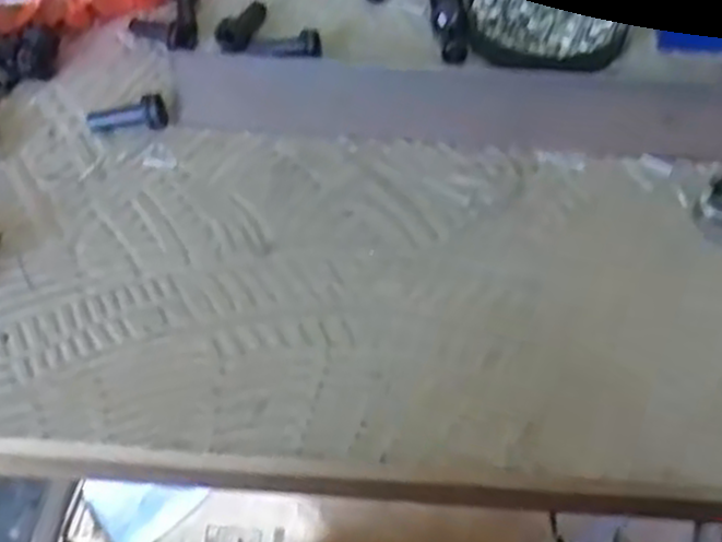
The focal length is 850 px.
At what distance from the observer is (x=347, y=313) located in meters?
0.36

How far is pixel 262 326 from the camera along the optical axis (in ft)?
1.16

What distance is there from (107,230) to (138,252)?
0.073 feet

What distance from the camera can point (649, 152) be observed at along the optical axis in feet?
1.33

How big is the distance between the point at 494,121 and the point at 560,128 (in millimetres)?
33

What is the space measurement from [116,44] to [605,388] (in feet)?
1.04

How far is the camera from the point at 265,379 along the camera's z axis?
1.108ft

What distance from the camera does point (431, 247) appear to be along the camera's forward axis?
376 millimetres

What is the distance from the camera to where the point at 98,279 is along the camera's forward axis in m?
0.37

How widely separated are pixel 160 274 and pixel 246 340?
0.05m

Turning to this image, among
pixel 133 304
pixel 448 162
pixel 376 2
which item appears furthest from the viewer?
pixel 376 2

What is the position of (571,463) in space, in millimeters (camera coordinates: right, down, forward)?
(77, 71, 311)

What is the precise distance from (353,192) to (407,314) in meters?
0.07

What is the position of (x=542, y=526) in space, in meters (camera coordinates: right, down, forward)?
(0.225, 0.317, 1.055)

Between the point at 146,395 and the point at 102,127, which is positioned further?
the point at 102,127

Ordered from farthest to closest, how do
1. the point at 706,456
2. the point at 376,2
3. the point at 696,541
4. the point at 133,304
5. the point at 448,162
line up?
1. the point at 696,541
2. the point at 376,2
3. the point at 448,162
4. the point at 133,304
5. the point at 706,456

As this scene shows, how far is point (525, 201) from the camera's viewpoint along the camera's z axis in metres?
0.39

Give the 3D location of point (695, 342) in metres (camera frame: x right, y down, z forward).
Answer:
(0.136, 0.029, 0.345)

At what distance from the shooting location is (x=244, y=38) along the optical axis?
45.4 cm

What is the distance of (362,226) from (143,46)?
0.18 meters

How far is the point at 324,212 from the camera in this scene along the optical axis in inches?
15.42

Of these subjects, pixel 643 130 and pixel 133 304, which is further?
pixel 643 130

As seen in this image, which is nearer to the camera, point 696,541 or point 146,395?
point 146,395
